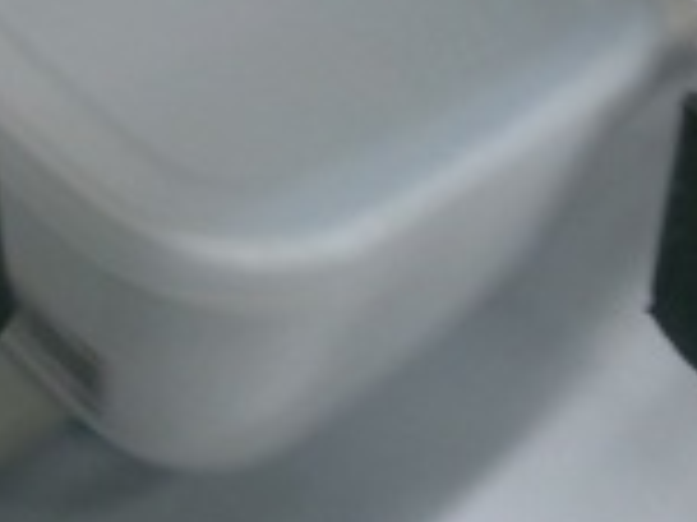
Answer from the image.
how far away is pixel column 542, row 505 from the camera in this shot 20.7 centimetres or so.
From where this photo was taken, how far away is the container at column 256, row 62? I'd estimate 16.7 centimetres.
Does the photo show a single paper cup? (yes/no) No
